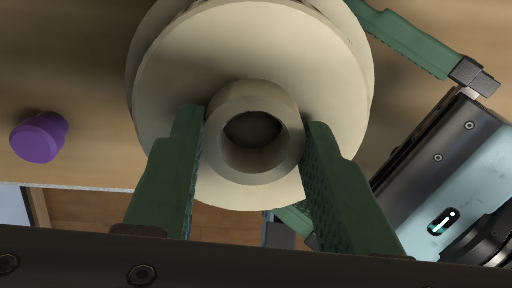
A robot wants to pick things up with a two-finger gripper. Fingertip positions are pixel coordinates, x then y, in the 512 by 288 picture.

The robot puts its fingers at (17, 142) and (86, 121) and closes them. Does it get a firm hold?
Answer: Yes

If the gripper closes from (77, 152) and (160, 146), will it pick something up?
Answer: No

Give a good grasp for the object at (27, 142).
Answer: [[16, 104], [80, 150]]

